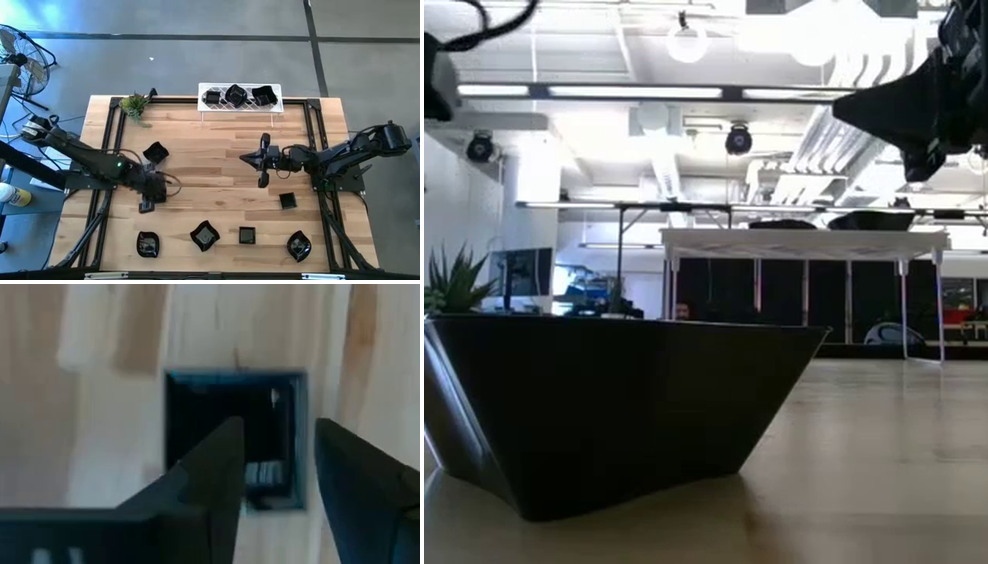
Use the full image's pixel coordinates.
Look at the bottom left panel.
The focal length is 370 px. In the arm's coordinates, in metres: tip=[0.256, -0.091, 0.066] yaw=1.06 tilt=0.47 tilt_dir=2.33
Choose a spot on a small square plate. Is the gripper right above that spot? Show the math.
Small square plate: at (209, 411)
Spot straight below the gripper: (256, 430)
Offset right in the image: about -0.021 m
Offset up in the image: about 0.009 m
Image right, in the arm's axes = (cos(yaw), sin(yaw)) = (cos(1.06), sin(1.06)) = (0.489, 0.872)
Image up, in the arm's axes = (-sin(yaw), cos(yaw)) = (-0.872, 0.489)
Move = offset right * image right + offset up * image up = -0.021 * (0.489, 0.872) + 0.009 * (-0.872, 0.489) = (-0.018, -0.014) m
Goal = tip + move = (0.256, -0.091) + (-0.018, -0.014) = (0.238, -0.105) m
Length of the move = sqrt((-0.018)^2 + (-0.014)^2) = 0.023 m
Lined up (within 0.02 m)? 0.023 >= 0.02, so no
